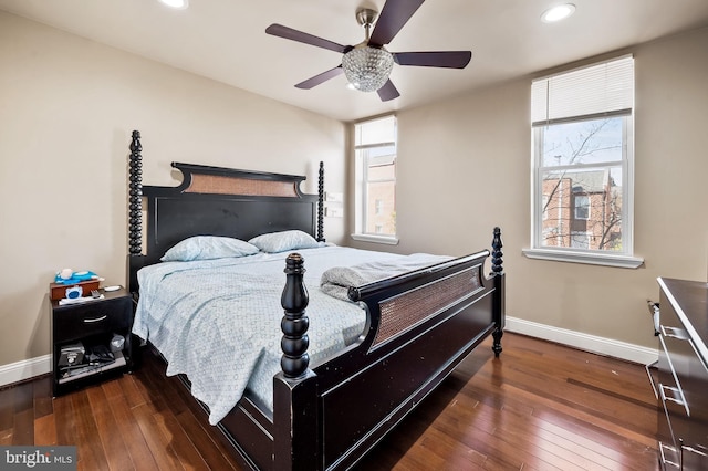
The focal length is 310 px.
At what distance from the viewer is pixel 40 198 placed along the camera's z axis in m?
2.33

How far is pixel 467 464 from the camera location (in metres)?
1.56

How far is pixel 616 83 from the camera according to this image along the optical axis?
2656 mm

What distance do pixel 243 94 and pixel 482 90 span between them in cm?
263

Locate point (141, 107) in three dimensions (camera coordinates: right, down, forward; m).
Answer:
(-1.89, -1.14, 2.77)

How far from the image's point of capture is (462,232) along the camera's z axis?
3.61 meters

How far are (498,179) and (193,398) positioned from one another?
3.28 m

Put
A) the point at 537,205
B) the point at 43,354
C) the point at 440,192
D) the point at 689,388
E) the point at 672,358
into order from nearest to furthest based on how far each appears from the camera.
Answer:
1. the point at 689,388
2. the point at 672,358
3. the point at 43,354
4. the point at 537,205
5. the point at 440,192

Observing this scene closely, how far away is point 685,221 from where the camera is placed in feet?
7.91

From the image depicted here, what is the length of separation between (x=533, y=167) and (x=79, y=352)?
4175 millimetres

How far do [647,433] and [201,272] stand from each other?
2992 millimetres

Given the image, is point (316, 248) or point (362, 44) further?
point (316, 248)

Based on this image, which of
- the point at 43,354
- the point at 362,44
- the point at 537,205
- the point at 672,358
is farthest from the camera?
the point at 537,205

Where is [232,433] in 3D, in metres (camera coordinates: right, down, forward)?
(-0.54, 0.88, 1.38)

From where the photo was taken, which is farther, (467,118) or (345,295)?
(467,118)

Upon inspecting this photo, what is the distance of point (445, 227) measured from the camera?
148 inches

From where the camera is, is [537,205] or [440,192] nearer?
[537,205]

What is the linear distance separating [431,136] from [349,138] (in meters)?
1.39

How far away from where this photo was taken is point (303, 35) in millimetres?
1810

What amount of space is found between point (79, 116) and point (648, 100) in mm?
4574

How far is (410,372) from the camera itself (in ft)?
5.34

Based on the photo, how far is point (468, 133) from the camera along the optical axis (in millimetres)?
3525

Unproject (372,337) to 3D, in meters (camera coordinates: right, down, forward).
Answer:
(0.08, 0.44, 1.35)
